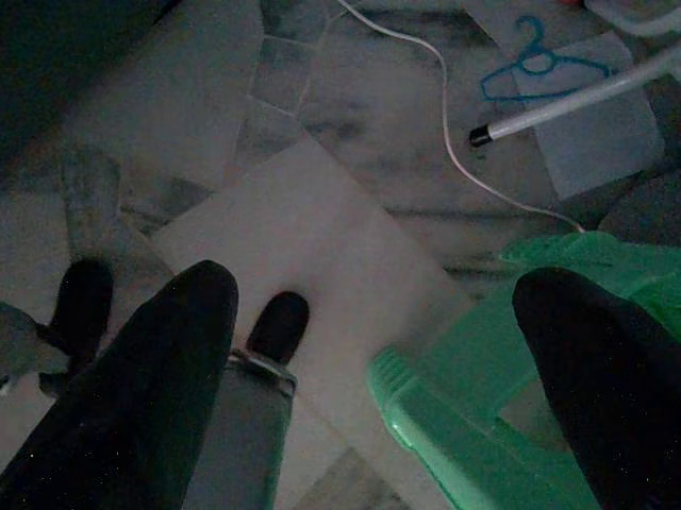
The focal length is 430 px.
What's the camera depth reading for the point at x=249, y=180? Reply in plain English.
Somewhere near 666 millimeters.

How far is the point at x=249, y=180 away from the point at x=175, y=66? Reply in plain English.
approx 207 millimeters

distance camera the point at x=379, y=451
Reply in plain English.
About 675 millimeters from the camera.

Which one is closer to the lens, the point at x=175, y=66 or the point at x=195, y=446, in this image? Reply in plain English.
The point at x=195, y=446 is the nearer one.

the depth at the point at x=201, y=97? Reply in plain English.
Maybe 661 millimeters.

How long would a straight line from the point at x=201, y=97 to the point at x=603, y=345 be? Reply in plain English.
Just about 691 millimeters.

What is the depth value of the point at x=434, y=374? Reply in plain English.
The depth is 524 millimeters.

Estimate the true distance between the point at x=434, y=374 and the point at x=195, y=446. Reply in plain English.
My estimate is 483 millimeters.

